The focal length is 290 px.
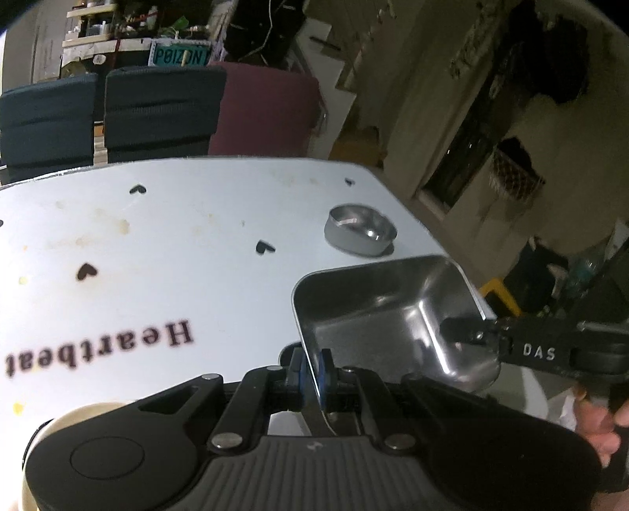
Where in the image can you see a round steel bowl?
(360, 232)

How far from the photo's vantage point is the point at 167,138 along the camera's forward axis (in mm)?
762

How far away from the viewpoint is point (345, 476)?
4.9 cm

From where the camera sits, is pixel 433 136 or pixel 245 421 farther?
pixel 433 136

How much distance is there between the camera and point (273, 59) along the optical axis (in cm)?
142.7

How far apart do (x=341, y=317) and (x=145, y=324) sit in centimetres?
19.4

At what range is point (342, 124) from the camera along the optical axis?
2.15m

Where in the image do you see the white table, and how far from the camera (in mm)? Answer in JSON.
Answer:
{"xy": [157, 244], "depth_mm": 327}

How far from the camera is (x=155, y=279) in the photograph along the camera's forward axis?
29.6 cm

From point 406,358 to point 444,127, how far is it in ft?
8.37

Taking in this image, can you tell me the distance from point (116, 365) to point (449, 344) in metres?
0.29

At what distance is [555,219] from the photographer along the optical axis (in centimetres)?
153.2

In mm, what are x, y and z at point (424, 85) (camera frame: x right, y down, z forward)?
(988, -1808, 2026)

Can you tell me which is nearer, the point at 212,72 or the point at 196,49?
the point at 212,72

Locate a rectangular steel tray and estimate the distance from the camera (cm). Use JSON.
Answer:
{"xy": [377, 315], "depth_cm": 22.0}

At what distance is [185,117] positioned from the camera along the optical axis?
0.74m

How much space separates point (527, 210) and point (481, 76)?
1.14 meters

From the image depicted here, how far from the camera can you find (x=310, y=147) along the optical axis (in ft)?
7.23

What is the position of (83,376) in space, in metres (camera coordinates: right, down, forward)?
(-0.212, 0.081, 0.201)

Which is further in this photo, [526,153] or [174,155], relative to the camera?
[526,153]
